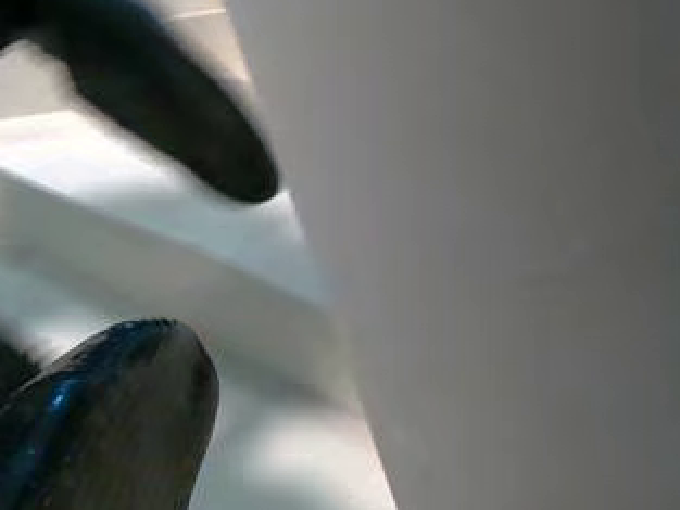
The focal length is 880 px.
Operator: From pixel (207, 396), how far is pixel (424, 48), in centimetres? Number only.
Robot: 5.5
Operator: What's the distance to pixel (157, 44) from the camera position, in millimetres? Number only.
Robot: 166
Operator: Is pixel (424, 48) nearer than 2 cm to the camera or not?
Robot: no
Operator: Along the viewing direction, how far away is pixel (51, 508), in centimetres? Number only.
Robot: 6.7
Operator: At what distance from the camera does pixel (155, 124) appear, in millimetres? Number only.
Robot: 172
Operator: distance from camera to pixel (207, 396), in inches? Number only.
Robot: 3.7
